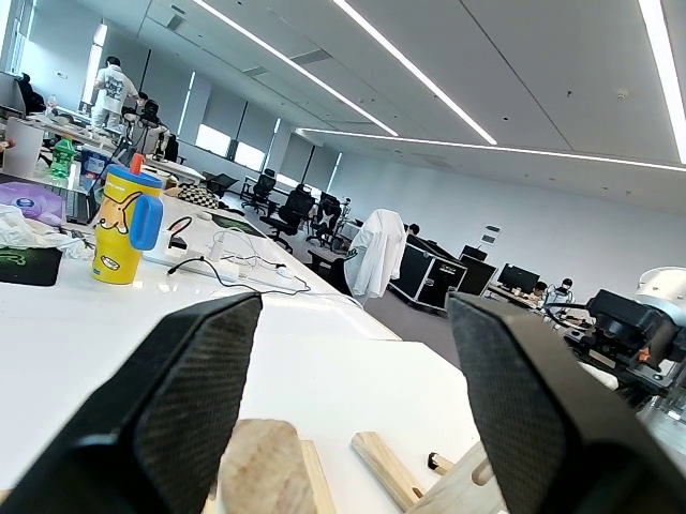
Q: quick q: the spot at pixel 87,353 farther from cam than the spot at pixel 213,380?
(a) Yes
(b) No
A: (a) Yes
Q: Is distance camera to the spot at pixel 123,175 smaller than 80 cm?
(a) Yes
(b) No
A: (a) Yes
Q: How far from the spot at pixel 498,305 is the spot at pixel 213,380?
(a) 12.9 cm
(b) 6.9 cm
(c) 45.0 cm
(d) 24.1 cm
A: (b) 6.9 cm
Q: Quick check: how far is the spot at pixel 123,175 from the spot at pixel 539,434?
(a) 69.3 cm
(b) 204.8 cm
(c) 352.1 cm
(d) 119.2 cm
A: (a) 69.3 cm
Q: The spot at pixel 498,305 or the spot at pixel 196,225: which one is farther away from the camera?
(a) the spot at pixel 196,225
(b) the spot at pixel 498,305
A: (a) the spot at pixel 196,225
